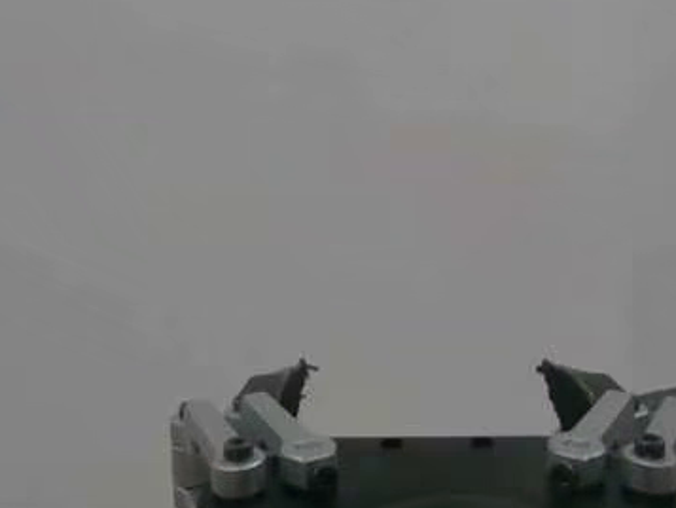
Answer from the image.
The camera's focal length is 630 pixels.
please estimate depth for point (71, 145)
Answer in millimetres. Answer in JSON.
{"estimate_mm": 625}

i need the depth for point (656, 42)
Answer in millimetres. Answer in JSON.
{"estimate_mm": 656}

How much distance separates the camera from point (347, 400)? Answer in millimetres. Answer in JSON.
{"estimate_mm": 643}

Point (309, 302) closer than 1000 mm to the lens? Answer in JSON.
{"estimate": true}

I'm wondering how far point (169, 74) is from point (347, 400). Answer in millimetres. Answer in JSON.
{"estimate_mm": 369}

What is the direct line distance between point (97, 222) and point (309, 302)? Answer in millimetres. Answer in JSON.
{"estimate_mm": 222}

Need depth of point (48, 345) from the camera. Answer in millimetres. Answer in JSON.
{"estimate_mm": 636}

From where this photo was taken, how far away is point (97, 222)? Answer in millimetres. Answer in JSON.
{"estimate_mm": 632}

